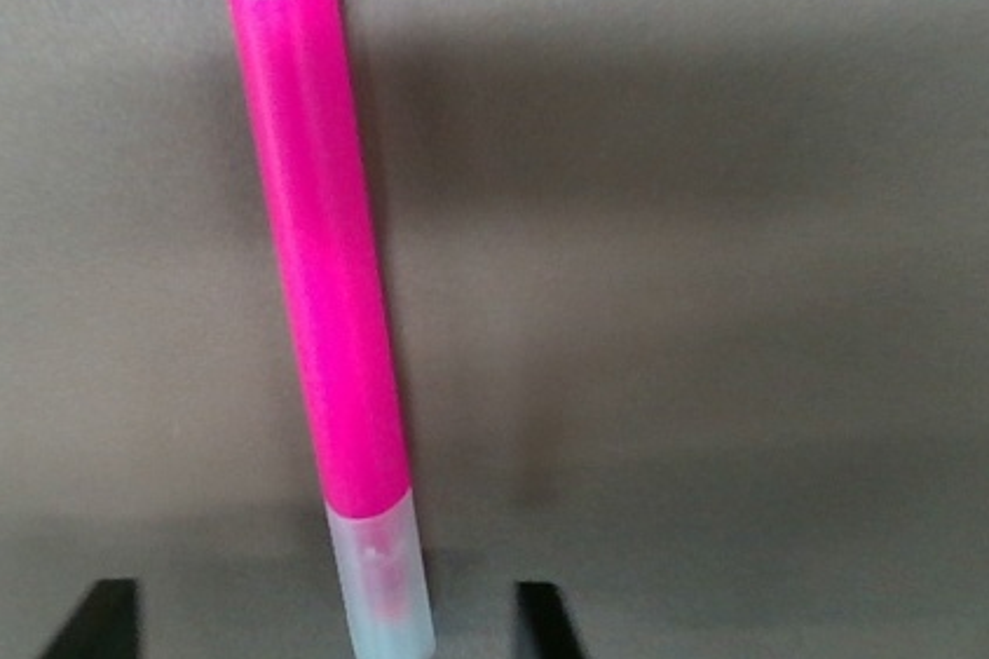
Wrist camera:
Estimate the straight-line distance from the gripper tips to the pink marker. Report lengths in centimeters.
6.9

